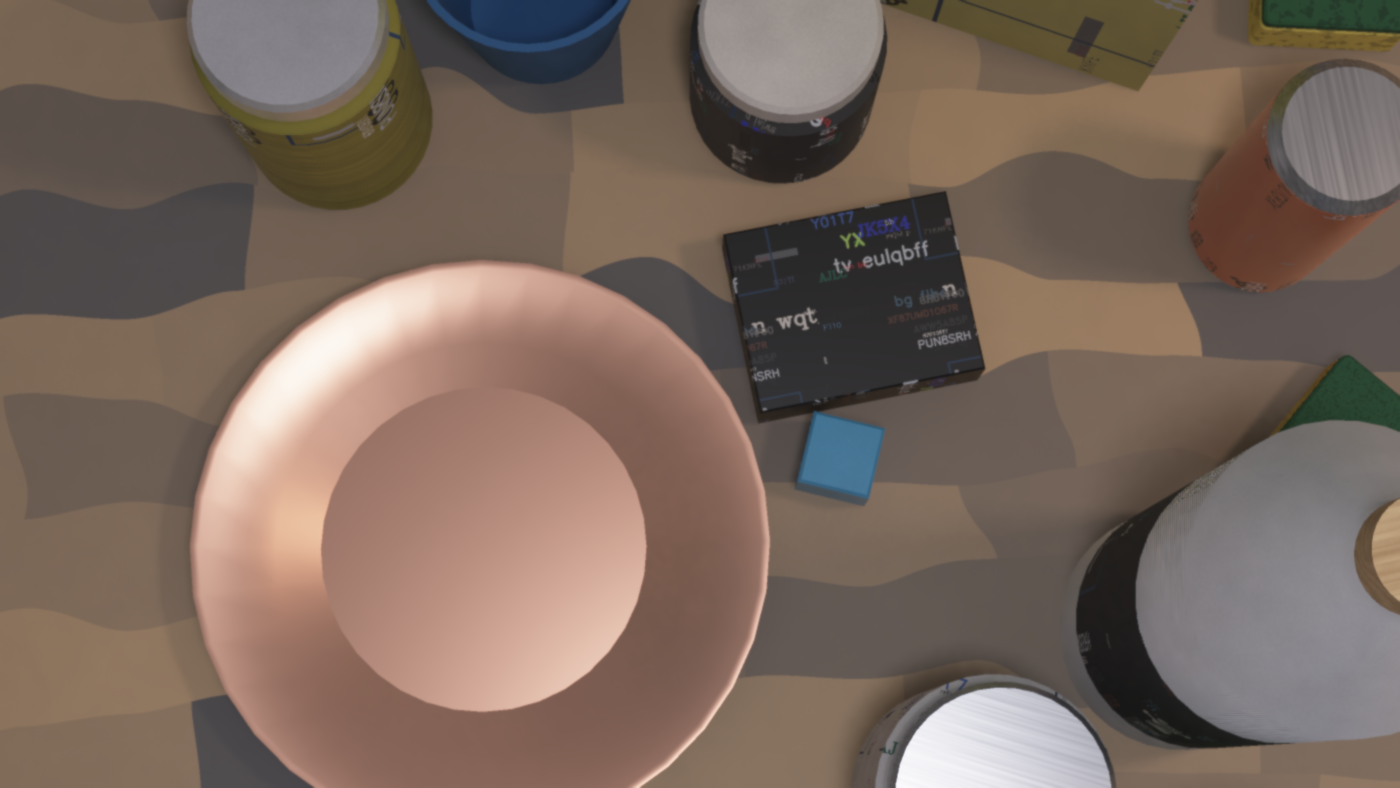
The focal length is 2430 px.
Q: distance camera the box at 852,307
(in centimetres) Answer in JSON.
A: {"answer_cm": 89.1}
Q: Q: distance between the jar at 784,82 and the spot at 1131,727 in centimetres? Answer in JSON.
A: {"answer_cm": 25.8}
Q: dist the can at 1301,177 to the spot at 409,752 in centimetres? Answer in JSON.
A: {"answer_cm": 37.2}
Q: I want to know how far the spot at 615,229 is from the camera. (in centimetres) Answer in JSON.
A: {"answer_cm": 92.3}
